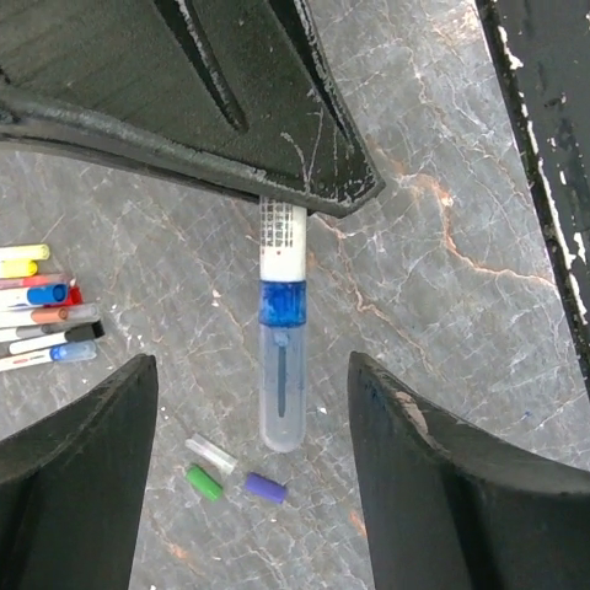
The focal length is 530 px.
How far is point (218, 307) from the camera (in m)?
0.382
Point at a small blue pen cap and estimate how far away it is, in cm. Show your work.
Pixel: (44, 295)
Opposite edges: (27, 294), (66, 294)
Span in pixels = 66 - 27 = 39 px
True span ≈ 3.0 cm
Distance from the camera = focal length * true span / span in pixels = 530 * 3.0 / 39 = 40.8 cm
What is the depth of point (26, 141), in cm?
10.7
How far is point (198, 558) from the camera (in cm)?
44.8
